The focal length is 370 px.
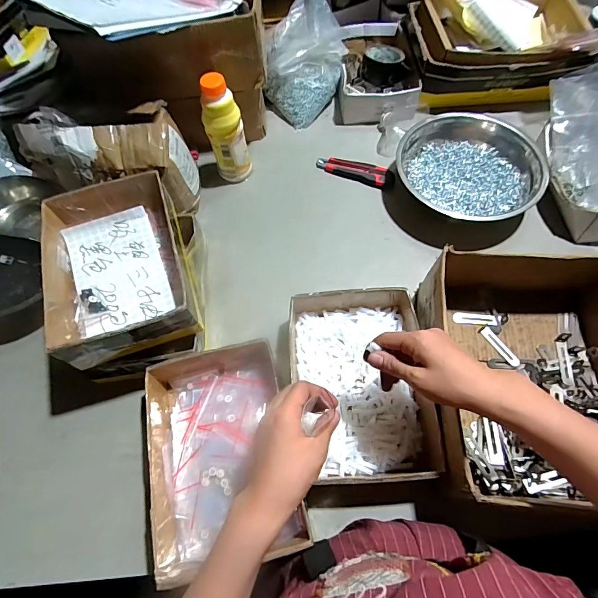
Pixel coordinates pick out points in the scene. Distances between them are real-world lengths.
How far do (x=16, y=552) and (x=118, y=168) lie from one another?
53.7 cm

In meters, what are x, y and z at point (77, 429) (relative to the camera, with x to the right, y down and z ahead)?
(-0.324, 0.191, 0.538)

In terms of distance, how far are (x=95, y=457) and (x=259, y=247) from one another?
426mm

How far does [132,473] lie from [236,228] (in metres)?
0.447

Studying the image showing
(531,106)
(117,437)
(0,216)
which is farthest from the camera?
(531,106)

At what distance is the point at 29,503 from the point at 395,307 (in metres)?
0.573

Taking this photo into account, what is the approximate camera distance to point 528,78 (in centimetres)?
72.0

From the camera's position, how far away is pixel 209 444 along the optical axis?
0.490 m

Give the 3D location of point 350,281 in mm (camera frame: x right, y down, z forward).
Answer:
(90, -32, 647)

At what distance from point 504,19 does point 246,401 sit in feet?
2.756

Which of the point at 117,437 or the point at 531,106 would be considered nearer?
the point at 117,437

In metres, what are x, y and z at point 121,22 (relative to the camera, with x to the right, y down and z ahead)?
(-0.231, -0.361, 0.481)

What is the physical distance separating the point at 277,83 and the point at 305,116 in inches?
3.61

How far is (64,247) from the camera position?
54.9cm

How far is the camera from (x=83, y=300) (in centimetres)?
51.3

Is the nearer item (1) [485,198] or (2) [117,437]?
(2) [117,437]

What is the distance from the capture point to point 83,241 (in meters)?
0.559

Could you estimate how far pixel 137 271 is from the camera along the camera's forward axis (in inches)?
21.17

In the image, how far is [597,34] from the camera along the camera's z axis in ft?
2.143

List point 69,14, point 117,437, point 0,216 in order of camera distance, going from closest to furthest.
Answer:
1. point 69,14
2. point 117,437
3. point 0,216

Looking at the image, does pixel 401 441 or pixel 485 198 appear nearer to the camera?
pixel 401 441

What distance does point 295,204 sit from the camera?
0.722 metres

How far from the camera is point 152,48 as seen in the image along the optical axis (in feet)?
1.935
